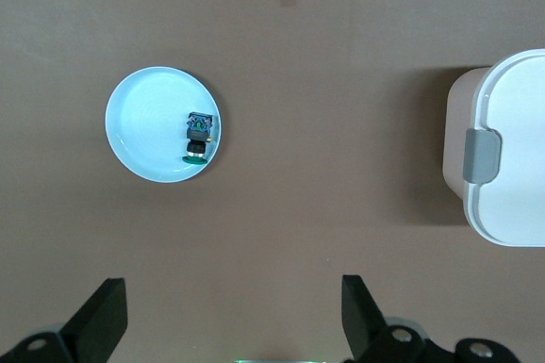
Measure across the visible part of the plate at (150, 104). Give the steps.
Actual size ~ 18.4 cm
Edges: (123, 164), (203, 84)
Size in pixels = sqrt((203 - 123)**2 + (164 - 84)**2) = 113 px
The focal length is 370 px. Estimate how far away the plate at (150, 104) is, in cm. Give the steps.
Depth = focal length * actual size / size in pixels = 370 * 18.4 / 113 = 60.2 cm
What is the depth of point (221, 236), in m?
0.625
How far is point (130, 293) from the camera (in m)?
0.659
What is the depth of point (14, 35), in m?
0.573
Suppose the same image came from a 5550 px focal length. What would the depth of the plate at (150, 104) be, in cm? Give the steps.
Depth = focal length * actual size / size in pixels = 5550 * 18.4 / 113 = 903.7 cm
